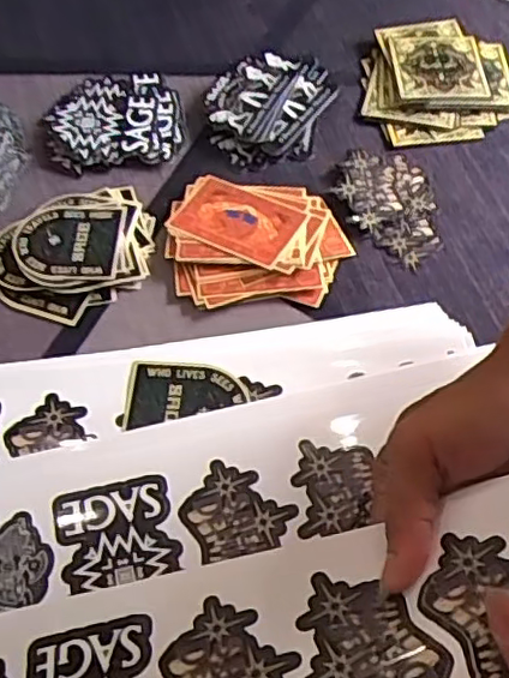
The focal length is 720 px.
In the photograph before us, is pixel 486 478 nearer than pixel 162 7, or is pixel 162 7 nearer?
pixel 486 478

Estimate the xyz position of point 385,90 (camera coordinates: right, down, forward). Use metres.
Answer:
(0.098, -0.181, 0.557)

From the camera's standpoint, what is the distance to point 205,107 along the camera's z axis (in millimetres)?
543

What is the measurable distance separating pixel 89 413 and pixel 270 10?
37.8 cm

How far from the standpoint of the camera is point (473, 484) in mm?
298

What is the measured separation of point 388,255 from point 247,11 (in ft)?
0.837

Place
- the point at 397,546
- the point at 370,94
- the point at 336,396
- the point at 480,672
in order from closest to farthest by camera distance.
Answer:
the point at 480,672 < the point at 397,546 < the point at 336,396 < the point at 370,94

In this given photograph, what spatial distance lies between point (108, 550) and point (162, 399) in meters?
0.090

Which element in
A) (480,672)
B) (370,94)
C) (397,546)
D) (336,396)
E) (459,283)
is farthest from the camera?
(370,94)

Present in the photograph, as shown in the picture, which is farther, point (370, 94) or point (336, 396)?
point (370, 94)

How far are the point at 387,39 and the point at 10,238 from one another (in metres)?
0.318

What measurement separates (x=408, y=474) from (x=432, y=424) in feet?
0.076

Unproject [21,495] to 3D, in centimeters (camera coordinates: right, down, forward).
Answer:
(-11.8, 7.9, 36.4)

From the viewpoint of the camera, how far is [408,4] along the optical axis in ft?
1.995

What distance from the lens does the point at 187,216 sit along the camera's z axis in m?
0.486

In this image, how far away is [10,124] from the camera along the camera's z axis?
21.44 inches

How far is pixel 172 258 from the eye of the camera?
0.473 meters

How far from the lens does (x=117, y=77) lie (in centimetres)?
56.8

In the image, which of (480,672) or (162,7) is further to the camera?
(162,7)

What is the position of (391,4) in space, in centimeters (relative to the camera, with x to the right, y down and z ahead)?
(11.1, -26.5, 61.2)

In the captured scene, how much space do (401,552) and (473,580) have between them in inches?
1.18

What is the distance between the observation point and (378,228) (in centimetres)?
48.6

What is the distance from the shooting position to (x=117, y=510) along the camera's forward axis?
0.357 m
